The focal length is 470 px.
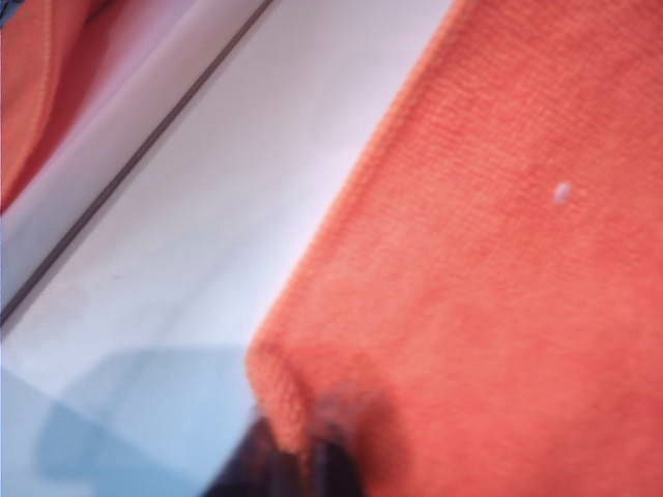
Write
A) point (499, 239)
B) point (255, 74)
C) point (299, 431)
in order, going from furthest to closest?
point (255, 74)
point (499, 239)
point (299, 431)

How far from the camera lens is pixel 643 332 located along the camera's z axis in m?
0.108

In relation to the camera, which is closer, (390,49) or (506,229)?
(506,229)

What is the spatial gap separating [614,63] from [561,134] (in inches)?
0.86

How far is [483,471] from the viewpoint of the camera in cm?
9.8

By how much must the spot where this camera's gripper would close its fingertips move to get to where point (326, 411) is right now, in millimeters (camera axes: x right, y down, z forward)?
(6, -2, 10)

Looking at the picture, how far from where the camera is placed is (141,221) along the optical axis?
13.3cm

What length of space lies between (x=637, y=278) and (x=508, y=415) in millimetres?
47

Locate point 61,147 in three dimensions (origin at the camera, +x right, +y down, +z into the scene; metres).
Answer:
(-0.072, -0.026, 0.122)

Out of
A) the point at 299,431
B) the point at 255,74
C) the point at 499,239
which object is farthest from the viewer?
the point at 255,74

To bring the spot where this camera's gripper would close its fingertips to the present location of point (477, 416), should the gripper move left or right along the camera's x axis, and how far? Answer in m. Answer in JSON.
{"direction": "right", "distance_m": 0.039}

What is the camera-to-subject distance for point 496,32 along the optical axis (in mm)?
111

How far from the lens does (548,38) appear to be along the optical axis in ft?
0.369

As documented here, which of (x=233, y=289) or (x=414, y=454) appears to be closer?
(x=414, y=454)

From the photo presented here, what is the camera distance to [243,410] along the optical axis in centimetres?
11.1

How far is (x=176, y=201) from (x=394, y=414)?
0.084 meters

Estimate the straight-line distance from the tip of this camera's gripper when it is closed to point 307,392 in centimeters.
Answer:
1.3

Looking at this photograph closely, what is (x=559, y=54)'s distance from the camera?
114 mm

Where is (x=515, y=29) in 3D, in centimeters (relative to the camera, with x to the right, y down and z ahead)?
(4.1, -5.2, 11.1)

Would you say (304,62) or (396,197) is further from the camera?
(304,62)

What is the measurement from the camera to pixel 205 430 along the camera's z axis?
0.358 feet

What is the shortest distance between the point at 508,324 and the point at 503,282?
0.010 m

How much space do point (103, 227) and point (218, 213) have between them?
0.032 metres

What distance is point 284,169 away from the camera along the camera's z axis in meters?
0.139

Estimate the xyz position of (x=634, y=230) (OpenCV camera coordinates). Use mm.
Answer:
(72, -5, 116)

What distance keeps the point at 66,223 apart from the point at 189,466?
0.075 m
